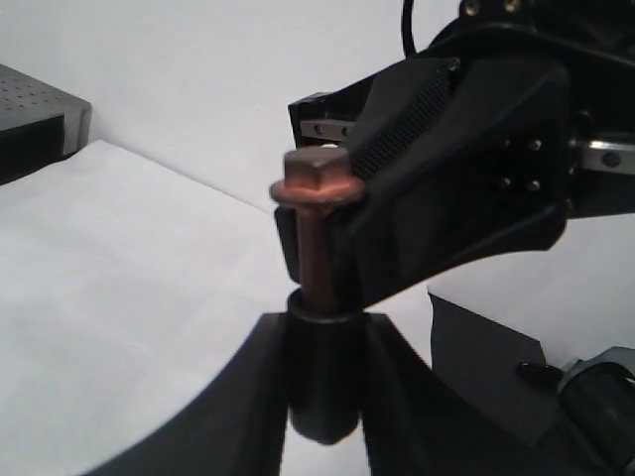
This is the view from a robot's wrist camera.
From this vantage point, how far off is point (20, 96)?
Point (20, 96) sits about 0.729 m away.
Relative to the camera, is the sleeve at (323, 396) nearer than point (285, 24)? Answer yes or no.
yes
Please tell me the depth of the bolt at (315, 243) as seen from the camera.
The camera is 0.096 m from the bolt at (315, 243).
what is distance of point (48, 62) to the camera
0.795 m or so.
